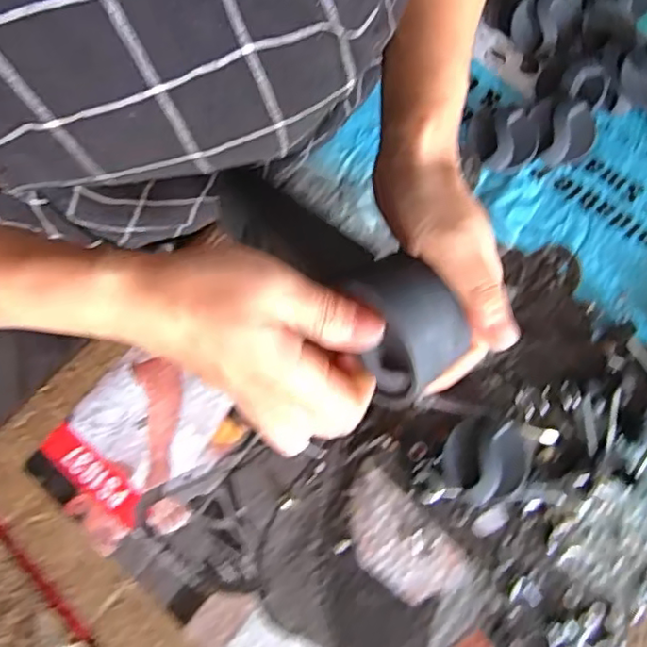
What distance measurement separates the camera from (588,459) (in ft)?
1.403

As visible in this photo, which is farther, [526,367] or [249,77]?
[526,367]

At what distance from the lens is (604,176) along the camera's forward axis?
0.479 m

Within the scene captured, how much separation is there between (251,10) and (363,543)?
0.352 meters

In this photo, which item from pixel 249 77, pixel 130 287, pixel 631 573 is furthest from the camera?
pixel 631 573

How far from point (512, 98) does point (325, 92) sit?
12.61 inches

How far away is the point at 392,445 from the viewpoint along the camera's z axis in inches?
17.78

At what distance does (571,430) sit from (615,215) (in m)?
0.174

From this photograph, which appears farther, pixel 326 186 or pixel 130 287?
pixel 326 186

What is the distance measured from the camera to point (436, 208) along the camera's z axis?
0.287m

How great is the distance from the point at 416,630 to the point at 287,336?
257mm

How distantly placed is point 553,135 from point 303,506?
13.30 inches

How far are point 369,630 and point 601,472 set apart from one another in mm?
186

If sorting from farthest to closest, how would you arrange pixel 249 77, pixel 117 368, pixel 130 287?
pixel 117 368
pixel 130 287
pixel 249 77

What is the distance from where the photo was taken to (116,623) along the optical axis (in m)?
0.450

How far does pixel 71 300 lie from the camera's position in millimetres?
271

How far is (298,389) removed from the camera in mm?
278

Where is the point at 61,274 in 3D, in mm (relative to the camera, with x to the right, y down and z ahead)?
(-106, -23, 267)

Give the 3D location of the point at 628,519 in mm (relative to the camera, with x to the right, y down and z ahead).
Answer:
(211, 130, 432)

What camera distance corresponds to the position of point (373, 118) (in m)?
0.501

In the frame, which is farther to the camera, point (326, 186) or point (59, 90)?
point (326, 186)

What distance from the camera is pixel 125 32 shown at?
19.1cm

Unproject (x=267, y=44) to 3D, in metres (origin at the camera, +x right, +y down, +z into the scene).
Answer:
(-0.021, -0.106, 0.223)
